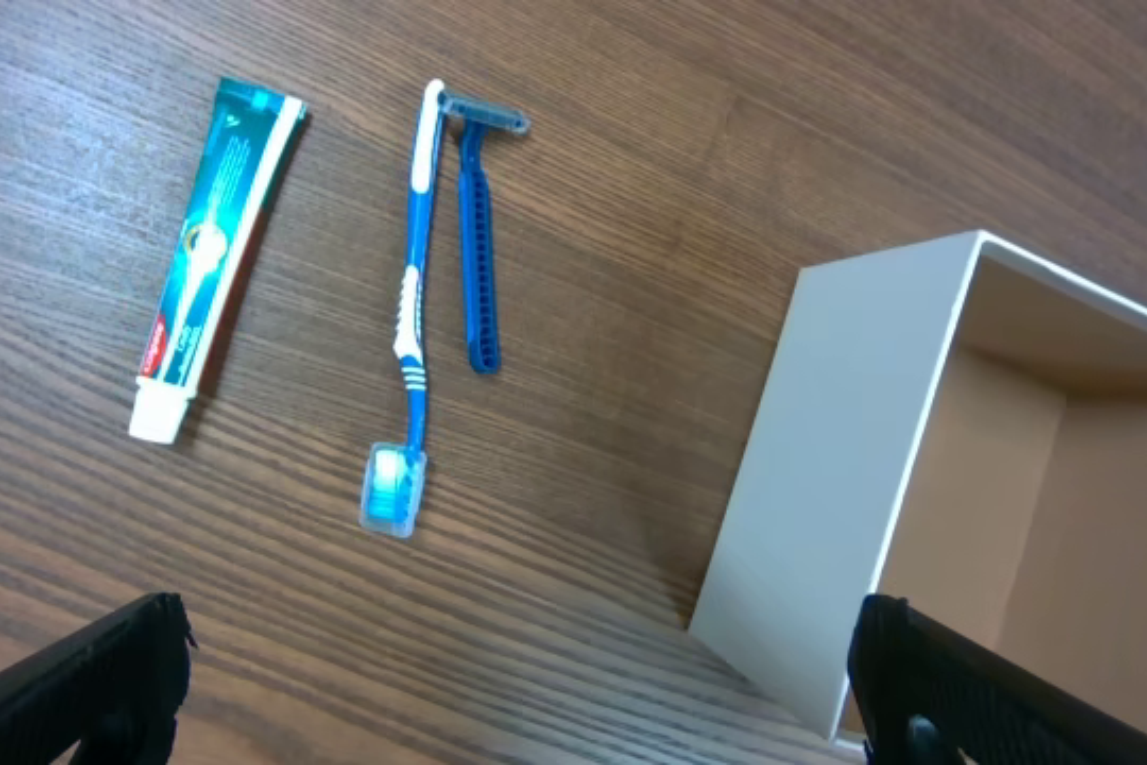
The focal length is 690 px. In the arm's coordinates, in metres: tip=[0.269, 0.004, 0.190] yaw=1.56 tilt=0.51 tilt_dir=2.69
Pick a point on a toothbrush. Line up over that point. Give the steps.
Toothbrush: at (398, 464)
Where the gripper would land: (412, 466)
Error right in the picture ≈ -0.006 m
Error up in the picture ≈ 0.001 m
Picture right, in the arm's axes = (cos(yaw), sin(yaw)) = (cos(1.56), sin(1.56)) = (0.011, 1.000)
Picture up, in the arm's axes = (-sin(yaw), cos(yaw)) = (-1.000, 0.011)
Move = error right × picture right + error up × picture up = -0.006 × (0.011, 1.000) + 0.001 × (-1.000, 0.011) = (-0.001, -0.006) m
Target = tip + move = (0.269, 0.004) + (-0.001, -0.006) = (0.268, -0.002) m
Length of the move = √((-0.001)² + (-0.006)²) = 0.006 m
Lined up already (within 0.02 m)? 0.006 < 0.02, so yes
